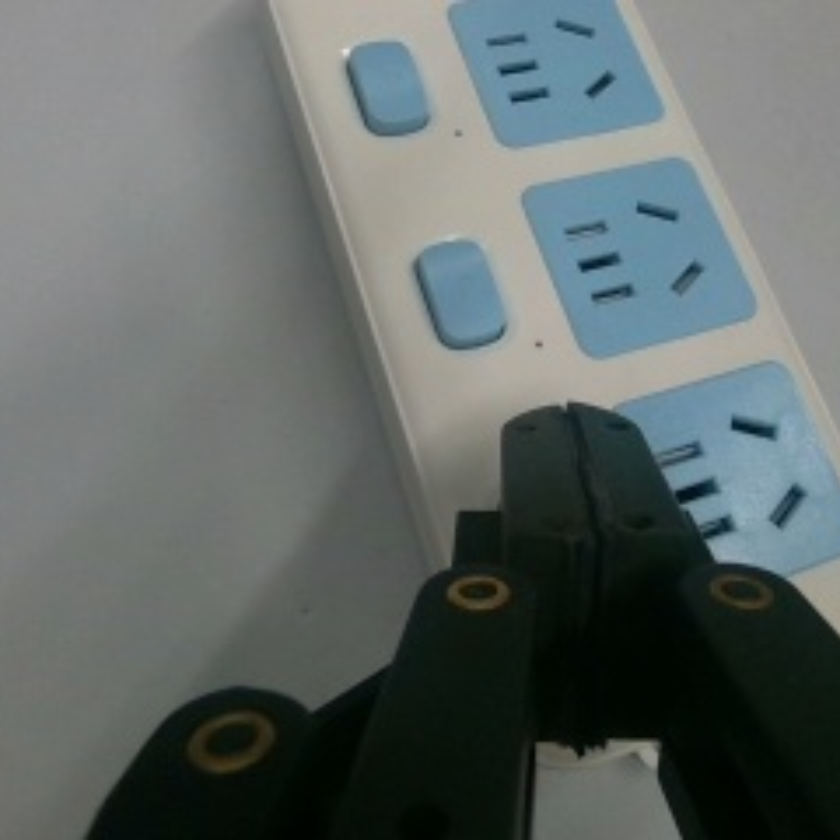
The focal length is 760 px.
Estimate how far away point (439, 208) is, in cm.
13.1
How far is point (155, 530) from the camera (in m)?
0.135
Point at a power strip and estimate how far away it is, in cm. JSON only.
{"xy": [547, 264], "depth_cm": 13.0}
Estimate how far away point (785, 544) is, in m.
0.120
